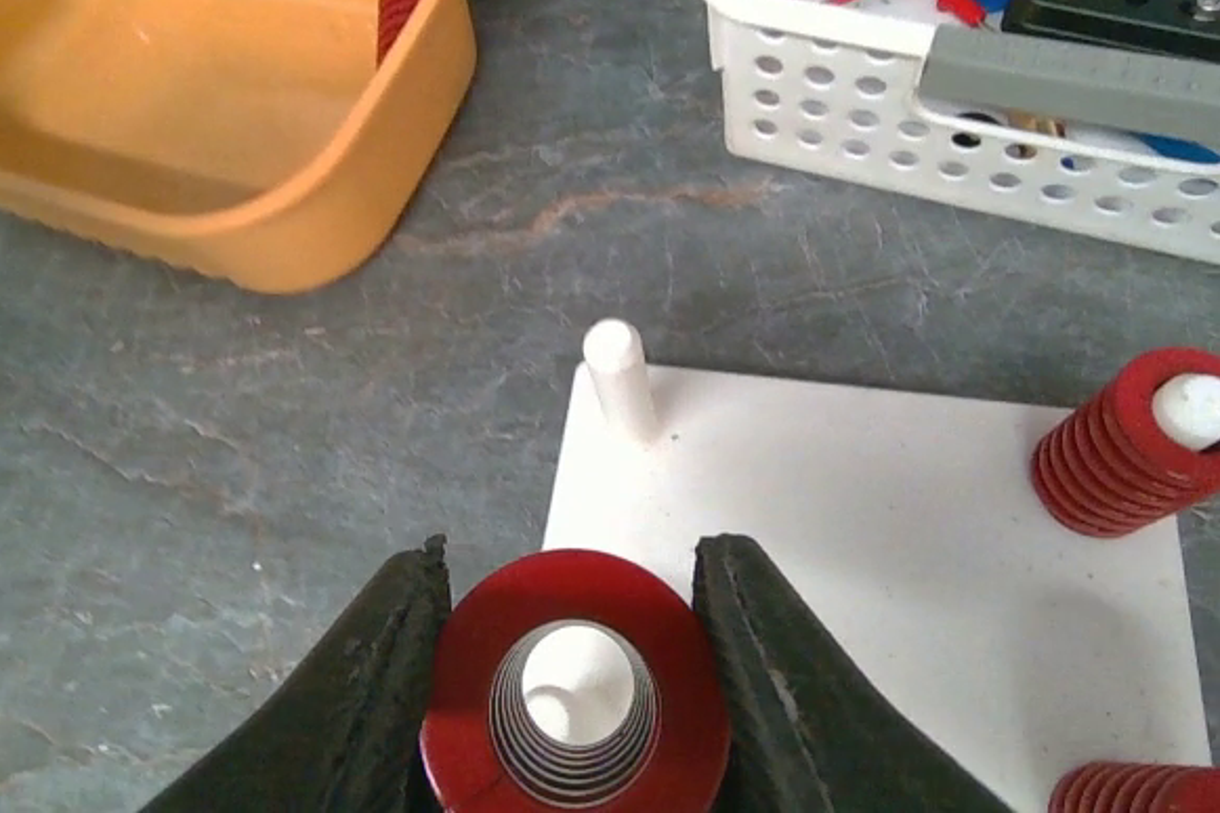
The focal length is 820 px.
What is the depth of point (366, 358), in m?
0.277
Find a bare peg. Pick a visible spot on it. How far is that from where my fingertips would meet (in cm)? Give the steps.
Where the fingertips would meet: at (554, 586), depth ~ 9.6 cm
Bare peg: at (616, 379), depth ~ 19.2 cm
Forward = object depth - fingertip depth = 19.2 - 9.6 = 9.6 cm
Right of the fingertips ~ 1.5 cm
Down from the fingertips ~ -1.6 cm
Total distance = sqrt(forward**2 + right**2 + down**2) = sqrt(9.6**2 + 1.5**2 + (-1.6)**2) = 9.8 cm
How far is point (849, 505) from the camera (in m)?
0.215
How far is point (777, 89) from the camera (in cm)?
24.3
